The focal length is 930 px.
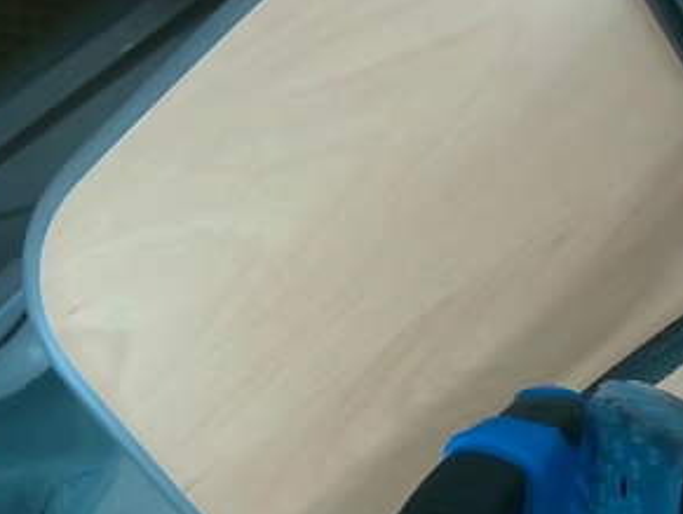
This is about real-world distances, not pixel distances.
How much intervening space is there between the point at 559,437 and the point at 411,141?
219 millimetres

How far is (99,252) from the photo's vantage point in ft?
1.110

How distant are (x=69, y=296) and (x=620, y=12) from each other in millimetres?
213

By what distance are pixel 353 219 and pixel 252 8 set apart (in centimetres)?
7.5

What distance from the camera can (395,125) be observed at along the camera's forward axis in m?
0.324

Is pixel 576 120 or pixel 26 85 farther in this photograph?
pixel 26 85

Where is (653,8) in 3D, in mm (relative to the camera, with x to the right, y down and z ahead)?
(104, -84, 310)

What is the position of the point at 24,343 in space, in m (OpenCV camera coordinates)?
(-0.337, 0.098, 1.062)

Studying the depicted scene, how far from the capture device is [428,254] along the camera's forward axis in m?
0.329

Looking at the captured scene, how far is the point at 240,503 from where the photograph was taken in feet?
1.141

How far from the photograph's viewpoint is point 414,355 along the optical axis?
1.096 feet

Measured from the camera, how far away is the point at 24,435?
2.951 ft

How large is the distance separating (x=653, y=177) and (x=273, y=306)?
14.2 centimetres

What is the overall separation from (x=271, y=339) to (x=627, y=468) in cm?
23.3

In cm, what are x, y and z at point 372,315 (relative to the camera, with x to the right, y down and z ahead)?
(1.1, 2.1, 33.4)

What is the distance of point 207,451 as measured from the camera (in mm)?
346

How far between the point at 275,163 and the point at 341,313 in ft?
0.184

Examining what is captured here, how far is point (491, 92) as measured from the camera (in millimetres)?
320

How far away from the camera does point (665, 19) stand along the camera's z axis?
0.307m

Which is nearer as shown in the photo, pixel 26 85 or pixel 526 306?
pixel 526 306
